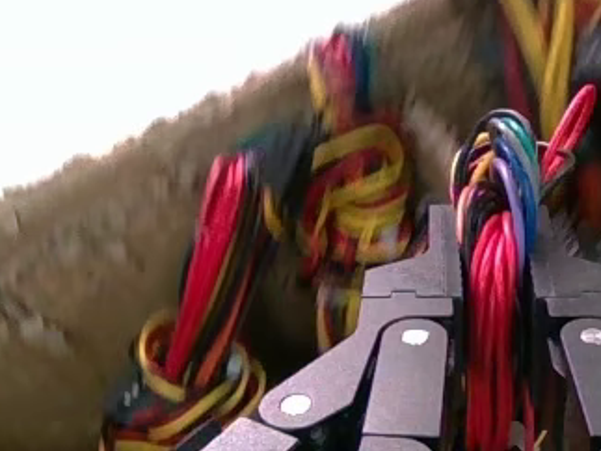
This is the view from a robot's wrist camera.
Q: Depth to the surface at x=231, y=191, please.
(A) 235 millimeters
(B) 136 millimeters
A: (A)
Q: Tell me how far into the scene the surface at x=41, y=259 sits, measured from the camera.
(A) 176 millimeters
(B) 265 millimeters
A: (B)
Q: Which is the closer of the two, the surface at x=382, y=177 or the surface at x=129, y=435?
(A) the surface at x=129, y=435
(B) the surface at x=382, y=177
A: (B)
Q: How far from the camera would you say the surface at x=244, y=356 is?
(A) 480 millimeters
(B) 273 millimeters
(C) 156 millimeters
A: (B)
